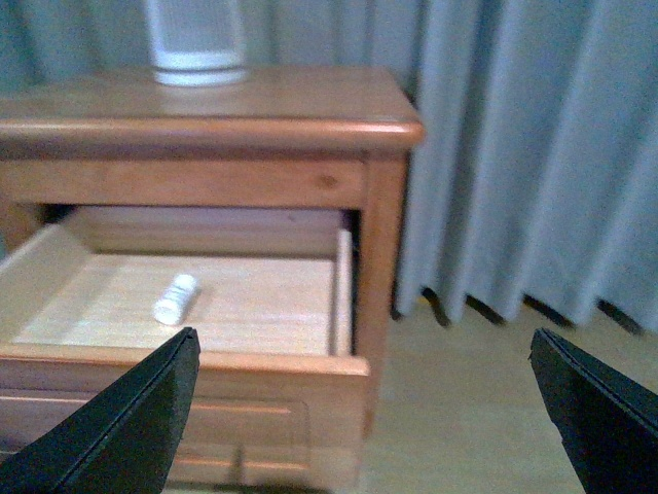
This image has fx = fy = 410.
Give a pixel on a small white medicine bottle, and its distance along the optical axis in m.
[176, 298], 0.44 metres

